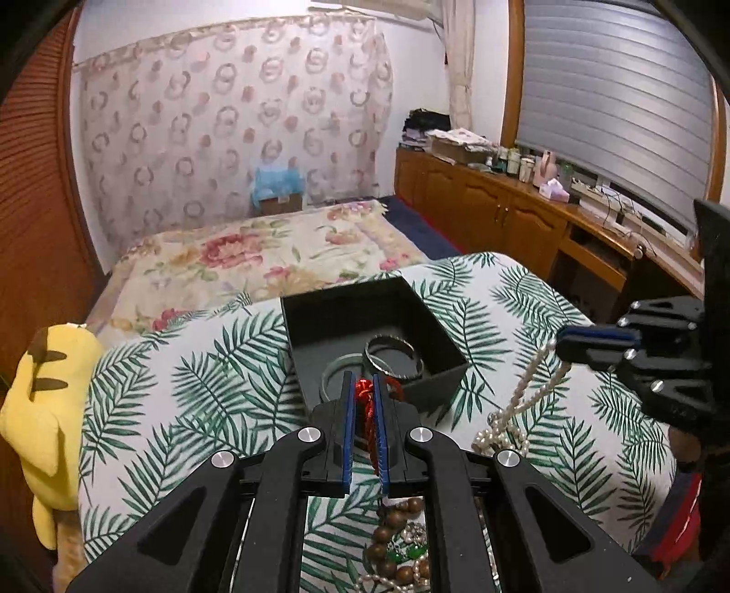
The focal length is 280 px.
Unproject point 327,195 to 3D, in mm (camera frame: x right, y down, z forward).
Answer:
(-289, -885, 2011)

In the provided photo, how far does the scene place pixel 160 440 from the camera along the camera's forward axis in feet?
0.601

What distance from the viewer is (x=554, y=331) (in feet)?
1.053

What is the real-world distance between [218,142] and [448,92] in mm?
1818

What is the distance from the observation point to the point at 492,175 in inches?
55.28

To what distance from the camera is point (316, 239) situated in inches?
43.64

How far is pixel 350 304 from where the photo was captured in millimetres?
285

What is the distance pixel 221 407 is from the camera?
0.222 m

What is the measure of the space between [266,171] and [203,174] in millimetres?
460

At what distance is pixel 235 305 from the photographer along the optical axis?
700 millimetres

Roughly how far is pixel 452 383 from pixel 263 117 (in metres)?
2.020

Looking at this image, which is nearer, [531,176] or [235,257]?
[235,257]

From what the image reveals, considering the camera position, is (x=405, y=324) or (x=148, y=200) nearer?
(x=405, y=324)

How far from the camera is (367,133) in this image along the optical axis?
1.818m

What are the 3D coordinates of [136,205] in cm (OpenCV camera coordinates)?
(-160.4, -74.1, 137.4)

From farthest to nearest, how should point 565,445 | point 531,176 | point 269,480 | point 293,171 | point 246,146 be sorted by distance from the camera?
point 293,171
point 246,146
point 531,176
point 565,445
point 269,480

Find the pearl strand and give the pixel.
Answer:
(524, 388)

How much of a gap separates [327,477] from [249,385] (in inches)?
8.07
